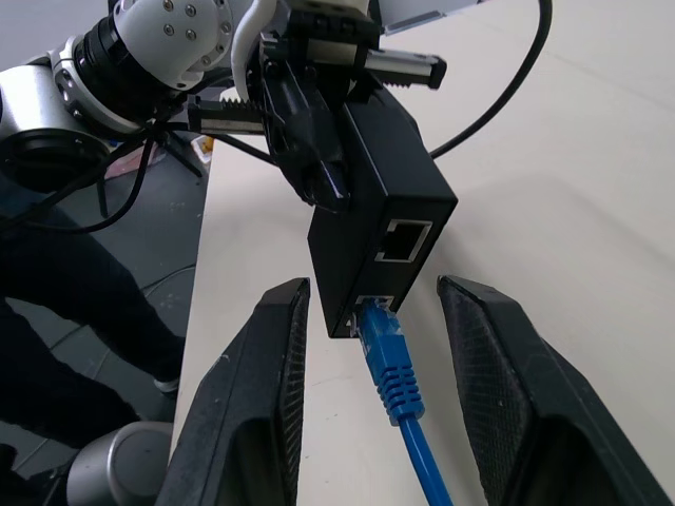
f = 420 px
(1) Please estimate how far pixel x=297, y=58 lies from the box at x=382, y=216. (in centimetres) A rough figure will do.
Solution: 7 centimeters.
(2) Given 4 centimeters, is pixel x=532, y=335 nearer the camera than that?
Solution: No.
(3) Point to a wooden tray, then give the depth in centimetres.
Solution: No wooden tray in view, so I can't say.
